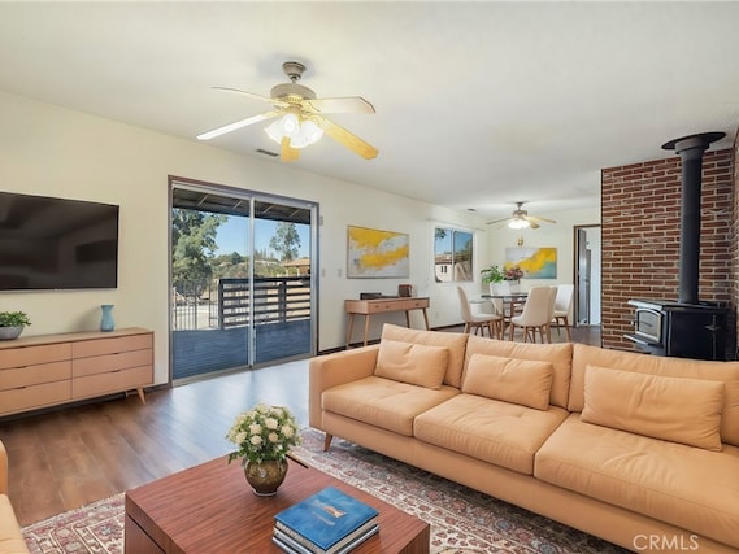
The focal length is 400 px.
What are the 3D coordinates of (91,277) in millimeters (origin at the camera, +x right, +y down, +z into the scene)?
(-2461, 0, 3548)

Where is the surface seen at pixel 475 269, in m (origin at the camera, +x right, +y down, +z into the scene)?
(2.48, -0.18, 9.14)

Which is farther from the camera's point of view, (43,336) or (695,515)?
(43,336)

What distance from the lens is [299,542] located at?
46.6 inches

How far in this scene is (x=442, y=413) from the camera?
7.14 feet

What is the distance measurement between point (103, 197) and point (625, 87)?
172 inches

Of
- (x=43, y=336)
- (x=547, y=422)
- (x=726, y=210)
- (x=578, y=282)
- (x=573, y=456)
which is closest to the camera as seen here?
(x=573, y=456)

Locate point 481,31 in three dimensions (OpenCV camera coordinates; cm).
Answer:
(62, -136, 218)

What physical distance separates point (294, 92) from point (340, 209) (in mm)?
3463

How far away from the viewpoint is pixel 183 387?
13.4ft

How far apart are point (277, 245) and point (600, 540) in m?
4.41

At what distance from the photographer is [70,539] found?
178 centimetres

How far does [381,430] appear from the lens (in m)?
2.34

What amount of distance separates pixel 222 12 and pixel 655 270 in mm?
4983

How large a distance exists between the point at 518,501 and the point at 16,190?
4.10 m

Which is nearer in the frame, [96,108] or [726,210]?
[96,108]

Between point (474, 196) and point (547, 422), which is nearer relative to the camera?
point (547, 422)

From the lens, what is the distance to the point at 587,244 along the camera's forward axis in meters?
8.64

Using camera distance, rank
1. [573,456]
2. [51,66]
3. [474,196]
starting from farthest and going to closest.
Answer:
[474,196]
[51,66]
[573,456]

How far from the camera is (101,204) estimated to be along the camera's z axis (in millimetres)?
3587

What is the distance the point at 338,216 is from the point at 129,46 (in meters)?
3.62

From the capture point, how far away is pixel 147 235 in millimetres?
3921

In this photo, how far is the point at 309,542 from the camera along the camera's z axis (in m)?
1.16
